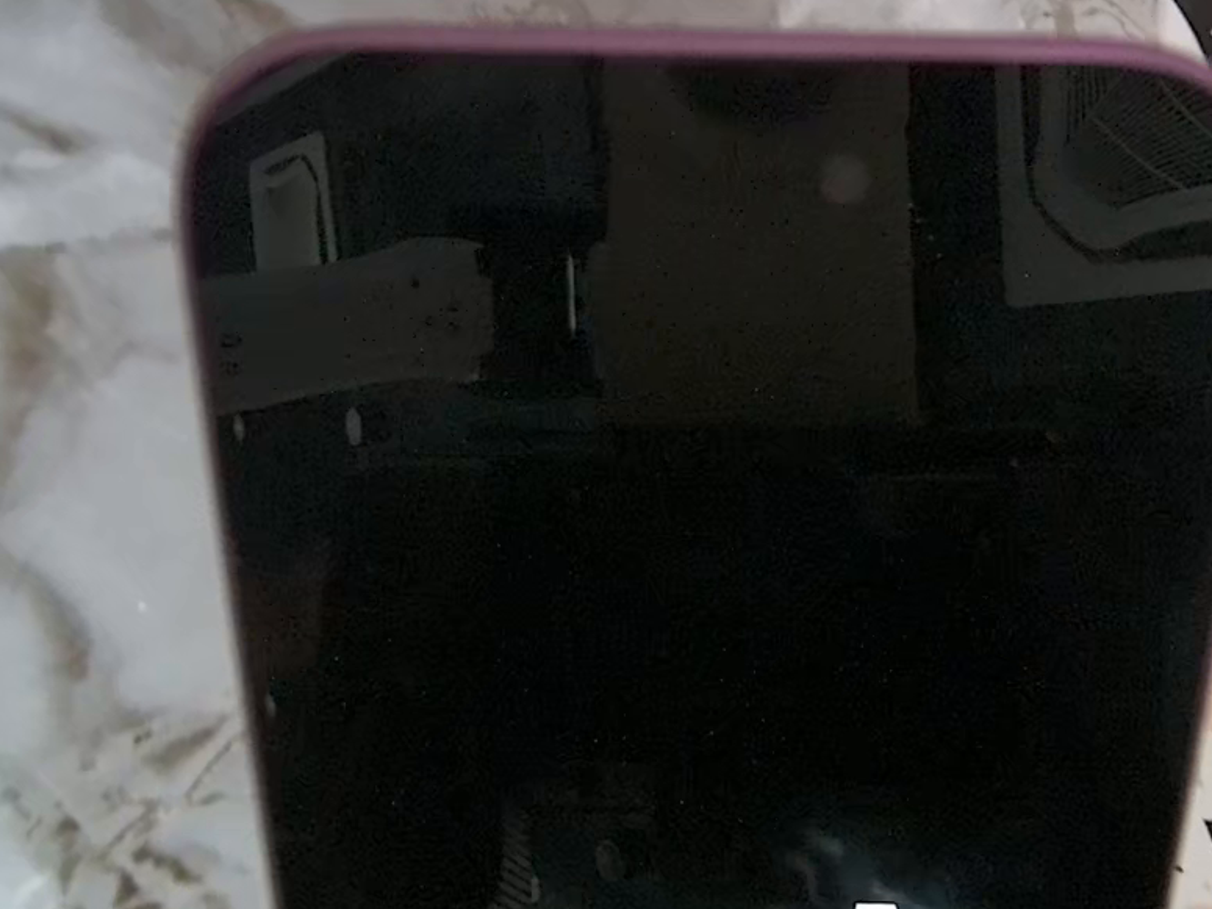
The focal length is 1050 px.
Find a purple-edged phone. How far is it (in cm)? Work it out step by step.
Pixel: (635, 518)
Edge pixels: (244, 666), (1206, 666)
Size in pixels = 1206 - 244 = 962 px
True size: about 6.8 cm
Distance = focal length * true size / size in pixels = 1050 * 6.8 / 962 = 7.4 cm
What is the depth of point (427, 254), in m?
0.066
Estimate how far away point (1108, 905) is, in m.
0.081
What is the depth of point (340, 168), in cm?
6.5
